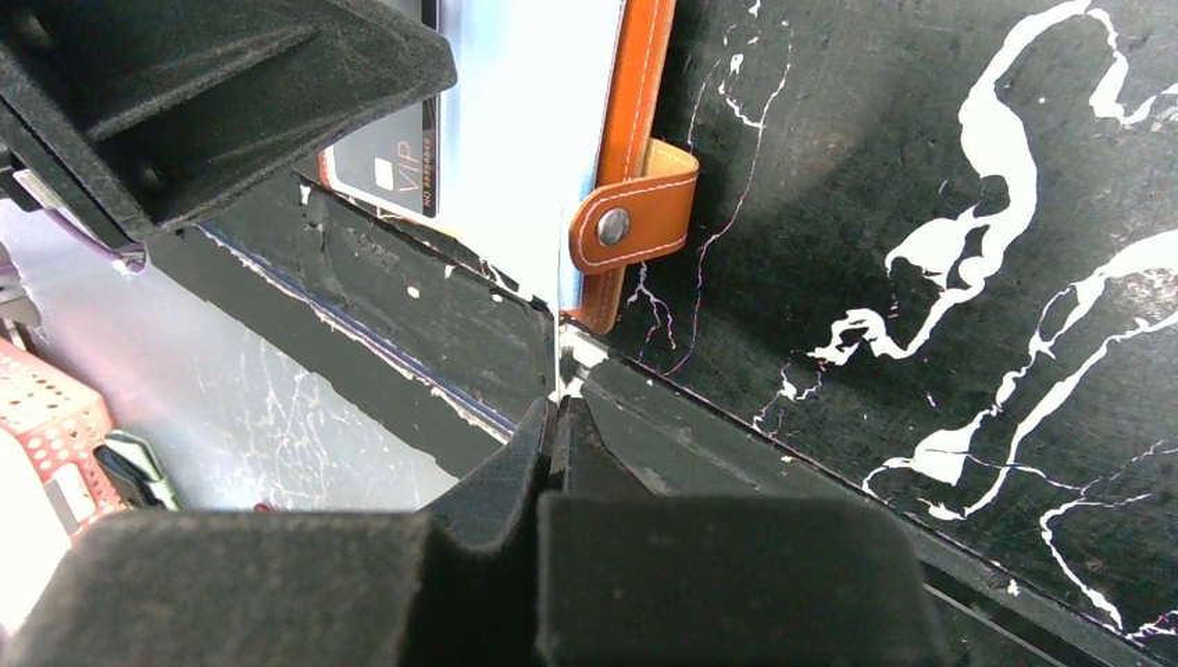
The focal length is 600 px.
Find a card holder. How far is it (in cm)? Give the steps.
Pixel: (627, 229)
Edges: (601, 158), (695, 182)
Apparent span = √((695 − 601)² + (182 − 158)²) = 97 px
Physical span ≈ 2.6 cm
Distance from the camera = focal length × physical span / apparent span = 600 × 2.6 / 97 = 16.1 cm
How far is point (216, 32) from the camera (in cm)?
11.8
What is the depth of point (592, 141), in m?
0.160
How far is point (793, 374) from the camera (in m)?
0.186
